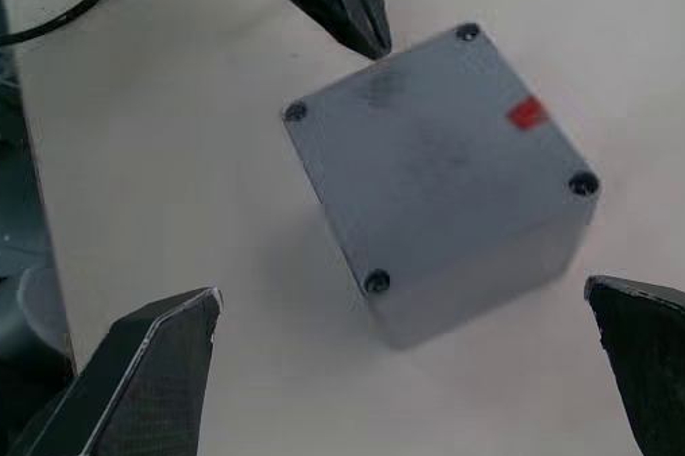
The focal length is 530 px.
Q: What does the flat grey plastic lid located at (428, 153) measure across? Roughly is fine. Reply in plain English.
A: Probably around 7cm.
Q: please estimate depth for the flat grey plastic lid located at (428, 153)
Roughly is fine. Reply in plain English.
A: 15cm from the camera.
